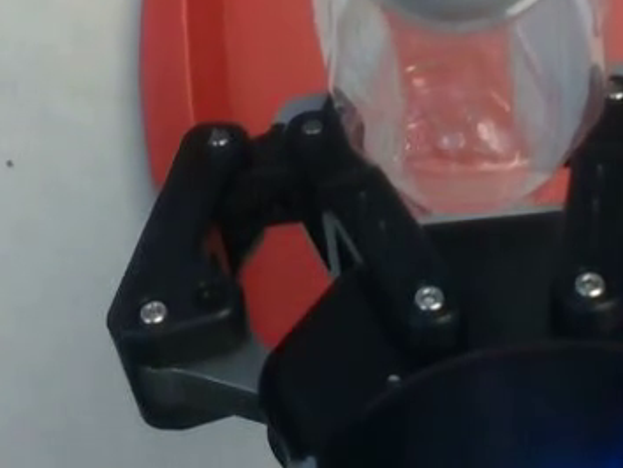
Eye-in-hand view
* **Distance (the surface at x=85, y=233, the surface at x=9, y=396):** 3.3 inches
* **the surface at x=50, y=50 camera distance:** 19.8 inches
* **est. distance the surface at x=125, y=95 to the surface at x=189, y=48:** 1.8 inches
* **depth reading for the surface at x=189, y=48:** 18.6 inches
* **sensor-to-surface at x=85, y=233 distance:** 19.8 inches
